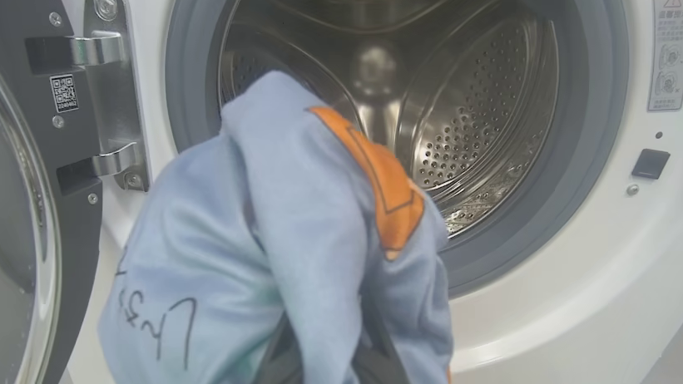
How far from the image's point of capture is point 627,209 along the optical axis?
0.328 m

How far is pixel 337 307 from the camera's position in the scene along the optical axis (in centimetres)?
7.7

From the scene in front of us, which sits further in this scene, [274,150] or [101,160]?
[101,160]

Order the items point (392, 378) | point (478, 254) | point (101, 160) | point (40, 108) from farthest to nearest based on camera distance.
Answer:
point (478, 254), point (101, 160), point (40, 108), point (392, 378)

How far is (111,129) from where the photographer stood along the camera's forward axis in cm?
30.1

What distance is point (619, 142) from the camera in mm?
311

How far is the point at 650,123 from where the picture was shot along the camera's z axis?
0.998ft

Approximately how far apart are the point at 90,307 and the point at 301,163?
14.37 inches

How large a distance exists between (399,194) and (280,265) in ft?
0.100

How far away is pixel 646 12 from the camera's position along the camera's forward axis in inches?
10.94

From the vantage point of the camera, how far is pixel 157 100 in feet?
1.017

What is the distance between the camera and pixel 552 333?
358 millimetres

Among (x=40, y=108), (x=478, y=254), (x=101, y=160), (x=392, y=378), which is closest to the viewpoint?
(x=392, y=378)

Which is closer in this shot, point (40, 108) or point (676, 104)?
point (40, 108)

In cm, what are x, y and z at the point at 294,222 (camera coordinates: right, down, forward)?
(-0.9, 0.6, 8.3)

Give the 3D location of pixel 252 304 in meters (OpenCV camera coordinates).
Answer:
(-0.020, 0.026, 0.090)

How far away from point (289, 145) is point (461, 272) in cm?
30.3

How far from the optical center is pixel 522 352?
0.365 meters

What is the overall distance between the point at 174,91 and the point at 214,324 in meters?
0.255

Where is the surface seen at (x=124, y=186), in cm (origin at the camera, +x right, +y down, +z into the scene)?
(-17.5, -0.4, 33.2)

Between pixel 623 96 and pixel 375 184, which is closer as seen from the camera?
pixel 375 184

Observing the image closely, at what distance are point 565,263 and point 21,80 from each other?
407mm

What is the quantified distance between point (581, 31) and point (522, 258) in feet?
0.584
